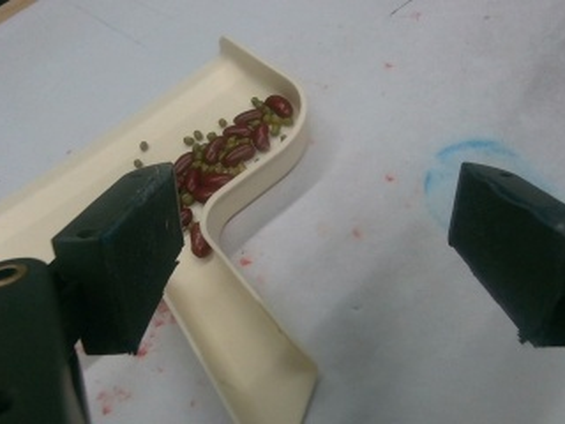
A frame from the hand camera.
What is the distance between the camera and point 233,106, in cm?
I'd say 20.3 centimeters.
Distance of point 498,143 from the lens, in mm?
Roughly 156 millimeters from the viewpoint.
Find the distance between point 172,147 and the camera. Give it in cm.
Somewhere near 19.8 centimeters.
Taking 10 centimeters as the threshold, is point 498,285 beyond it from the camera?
no
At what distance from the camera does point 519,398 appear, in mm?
About 109 millimeters.
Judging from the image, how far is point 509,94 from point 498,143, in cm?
Roughly 3.0 centimeters in a straight line.
